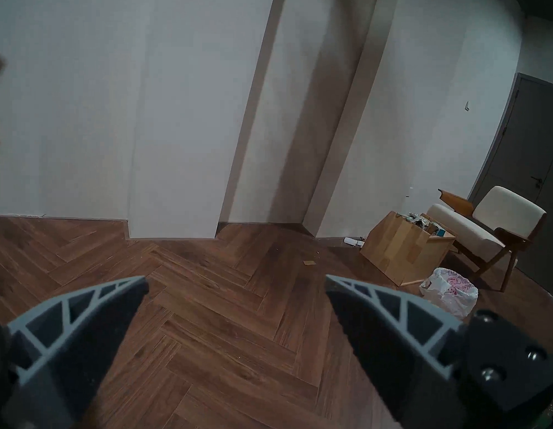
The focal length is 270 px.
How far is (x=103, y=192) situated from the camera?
4.347 ft

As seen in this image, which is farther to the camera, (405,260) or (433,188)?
(433,188)

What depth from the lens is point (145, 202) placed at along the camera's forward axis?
1.28 meters

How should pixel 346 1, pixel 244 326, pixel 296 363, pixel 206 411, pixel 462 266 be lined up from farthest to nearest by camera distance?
1. pixel 462 266
2. pixel 346 1
3. pixel 244 326
4. pixel 296 363
5. pixel 206 411

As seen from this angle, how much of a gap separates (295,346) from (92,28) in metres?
1.62

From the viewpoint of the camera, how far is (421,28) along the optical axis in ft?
5.24

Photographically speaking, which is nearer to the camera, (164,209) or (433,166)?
(164,209)

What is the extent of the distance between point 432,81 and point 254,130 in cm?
138.9

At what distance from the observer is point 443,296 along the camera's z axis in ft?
4.55

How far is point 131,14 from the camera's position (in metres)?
1.00

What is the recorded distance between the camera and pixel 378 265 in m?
1.86

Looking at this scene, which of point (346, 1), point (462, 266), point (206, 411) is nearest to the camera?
point (206, 411)

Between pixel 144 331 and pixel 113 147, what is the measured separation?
3.012ft

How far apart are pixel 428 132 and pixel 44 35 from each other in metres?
2.54

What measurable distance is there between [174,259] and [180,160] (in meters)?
0.50

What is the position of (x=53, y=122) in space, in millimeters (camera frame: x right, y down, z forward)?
(-1047, -437, 1052)

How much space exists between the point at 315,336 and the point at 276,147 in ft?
3.69

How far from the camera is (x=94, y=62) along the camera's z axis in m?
1.03

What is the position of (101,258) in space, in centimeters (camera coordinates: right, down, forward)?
(-80.2, 20.8, 112.7)

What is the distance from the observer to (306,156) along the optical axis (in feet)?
6.16

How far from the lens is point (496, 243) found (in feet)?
6.12

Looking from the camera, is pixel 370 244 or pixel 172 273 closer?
pixel 172 273

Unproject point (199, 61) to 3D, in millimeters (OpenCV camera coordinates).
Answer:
(-329, -676, 1097)
